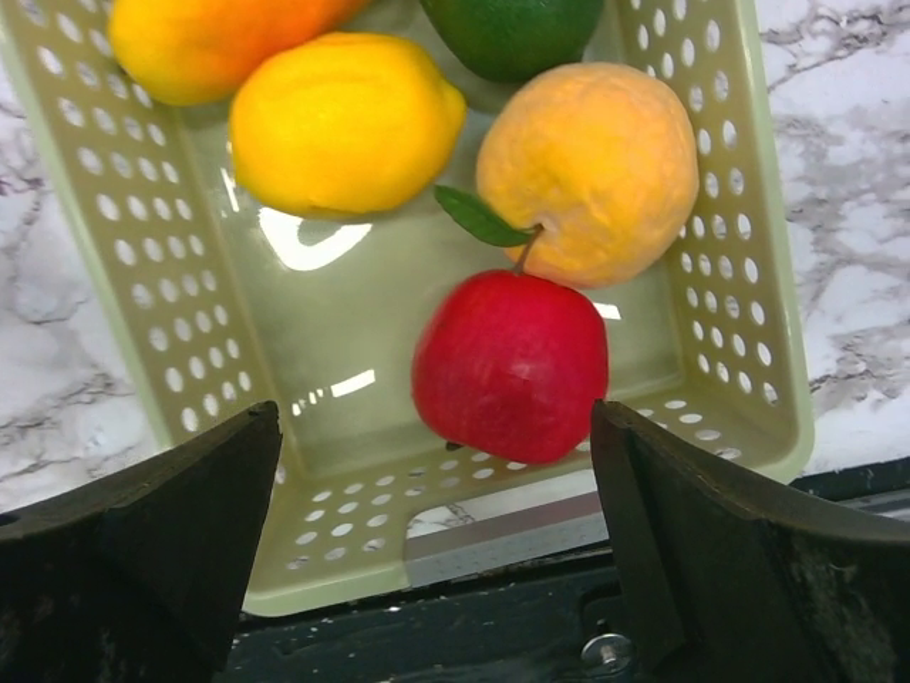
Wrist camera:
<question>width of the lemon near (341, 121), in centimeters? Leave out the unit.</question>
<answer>8.1</answer>
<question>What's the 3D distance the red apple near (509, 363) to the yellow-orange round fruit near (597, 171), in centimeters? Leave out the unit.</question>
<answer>6.6</answer>
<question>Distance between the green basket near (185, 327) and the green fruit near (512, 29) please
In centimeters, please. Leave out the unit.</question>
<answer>15.4</answer>
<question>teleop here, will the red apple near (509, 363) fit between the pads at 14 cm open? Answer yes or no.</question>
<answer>yes</answer>
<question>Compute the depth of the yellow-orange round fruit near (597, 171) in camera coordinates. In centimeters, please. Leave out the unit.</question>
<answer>16.6</answer>
